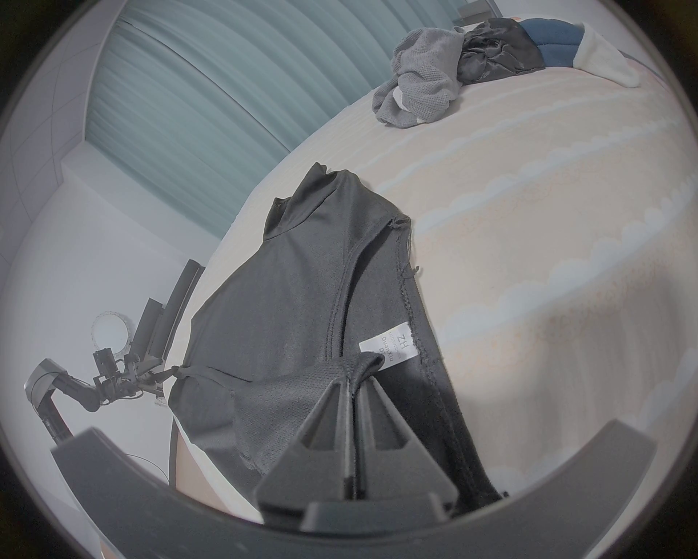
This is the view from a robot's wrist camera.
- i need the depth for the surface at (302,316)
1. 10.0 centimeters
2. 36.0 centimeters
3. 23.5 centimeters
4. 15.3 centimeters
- 4
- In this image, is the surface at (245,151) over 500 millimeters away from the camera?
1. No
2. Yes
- 2
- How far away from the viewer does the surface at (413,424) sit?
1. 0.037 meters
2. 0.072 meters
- 2
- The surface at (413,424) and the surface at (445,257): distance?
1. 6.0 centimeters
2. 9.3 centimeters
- 2
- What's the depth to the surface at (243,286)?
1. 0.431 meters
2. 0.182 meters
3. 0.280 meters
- 3
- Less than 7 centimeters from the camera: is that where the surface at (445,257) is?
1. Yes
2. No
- 2
